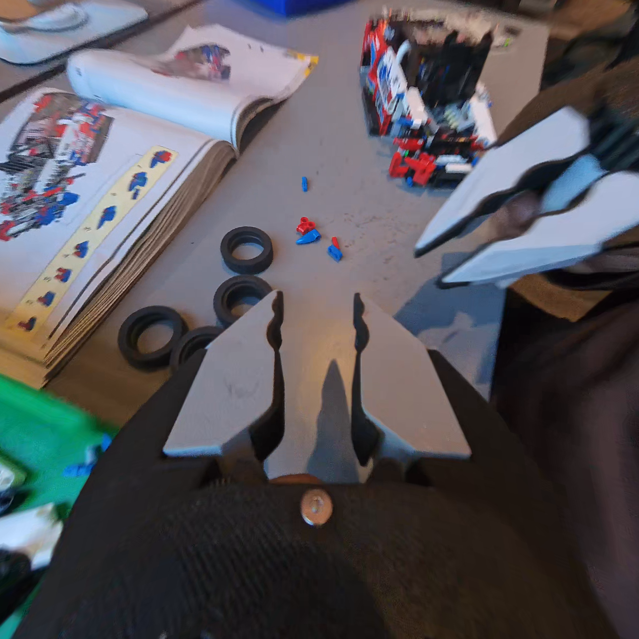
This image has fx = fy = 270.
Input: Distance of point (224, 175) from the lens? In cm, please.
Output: around 28.0cm
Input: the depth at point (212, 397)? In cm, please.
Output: around 7.6cm
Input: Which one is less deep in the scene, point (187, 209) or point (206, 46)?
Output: point (187, 209)
